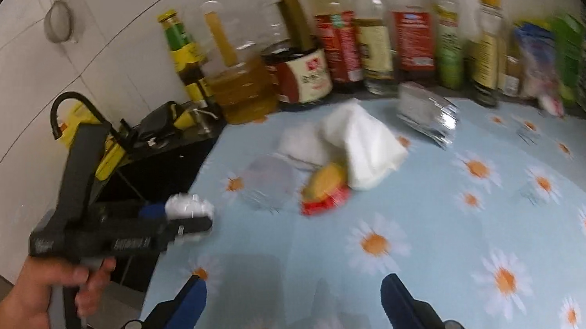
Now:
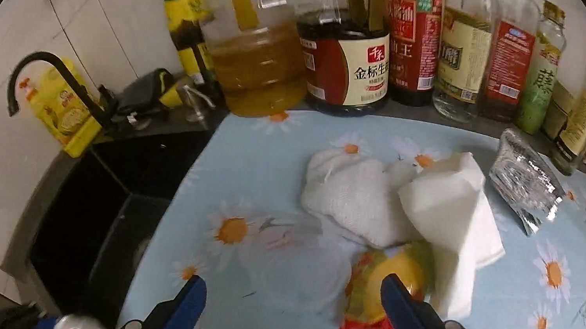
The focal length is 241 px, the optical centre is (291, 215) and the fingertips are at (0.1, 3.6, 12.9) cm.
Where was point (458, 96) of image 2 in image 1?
[378, 76]
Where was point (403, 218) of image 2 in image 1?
[328, 145]
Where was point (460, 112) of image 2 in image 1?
[386, 87]
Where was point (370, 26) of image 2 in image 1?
[304, 47]
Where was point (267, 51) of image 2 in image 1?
[245, 77]
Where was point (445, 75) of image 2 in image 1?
[365, 65]
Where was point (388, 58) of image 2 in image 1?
[326, 65]
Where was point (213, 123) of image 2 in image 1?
[216, 133]
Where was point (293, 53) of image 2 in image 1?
[263, 76]
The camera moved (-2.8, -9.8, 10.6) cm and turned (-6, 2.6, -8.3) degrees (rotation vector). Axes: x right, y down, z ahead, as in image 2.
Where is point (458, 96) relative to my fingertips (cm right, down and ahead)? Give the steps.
Match in image 1: (378, 76)
Lens distortion: too large to triangulate
Depth ≈ 19.2 cm
Right of the camera ≈ 18.3 cm
Down from the camera ≈ -13.0 cm
Offset = (right, down, depth) − fingertips = (18.3, -13.0, 19.2) − (0.1, 3.6, 12.9) = (18.2, -16.6, 6.3) cm
Between the fingers? no
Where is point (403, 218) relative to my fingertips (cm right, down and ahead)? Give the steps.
Match in image 1: (328, 145)
Lens distortion: small
Corrected for the turn = (328, 145) rotated by (6, -2.6, 8.3) degrees = (330, 123)
Shift in y = 123 − 218 = -95 px
Pixels from centre = 123 − 215 = -92 px
Depth = (focal length × move down − pixels from centre × move ahead) ÷ shift = (241 × (-9.8) − (-92) × 10.6) ÷ (-95) = (-2361.8 − (-975.2)) ÷ (-95) = -1386.6 ÷ (-95) = 14.6 cm
Right of the camera ≈ 7.4 cm
Down from the camera ≈ 0.2 cm
Offset = (right, down, depth) − fingertips = (7.4, 0.2, 14.6) − (0.1, 3.6, 12.9) = (7.3, -3.4, 1.7) cm
Between the fingers? no
